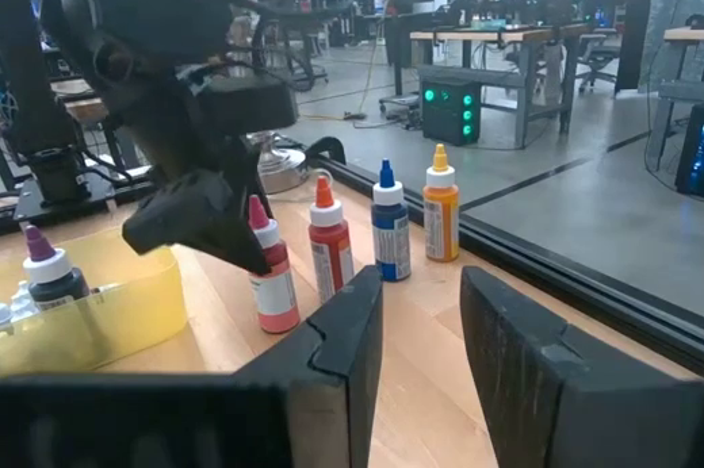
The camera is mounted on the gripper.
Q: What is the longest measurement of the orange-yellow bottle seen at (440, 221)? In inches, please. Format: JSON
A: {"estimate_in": 4.8}
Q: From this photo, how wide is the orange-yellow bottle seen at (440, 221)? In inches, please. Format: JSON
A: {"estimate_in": 1.3}
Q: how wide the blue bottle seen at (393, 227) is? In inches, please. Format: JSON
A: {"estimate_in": 1.3}
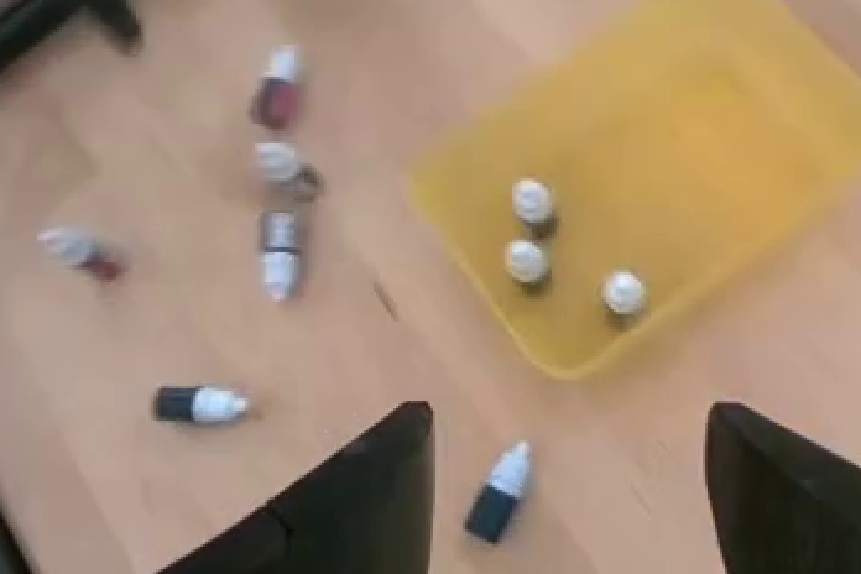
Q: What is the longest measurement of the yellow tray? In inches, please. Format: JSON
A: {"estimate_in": 8.8}
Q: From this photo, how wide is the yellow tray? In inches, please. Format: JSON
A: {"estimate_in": 5.9}
